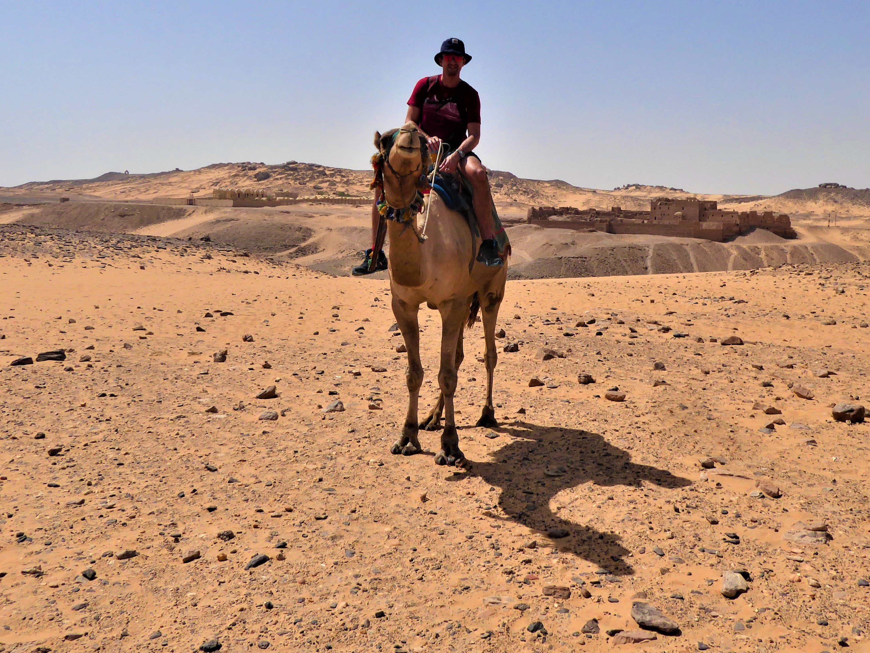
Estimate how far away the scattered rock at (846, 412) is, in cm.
698.4
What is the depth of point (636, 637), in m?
3.68
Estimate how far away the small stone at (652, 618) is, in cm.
379.5
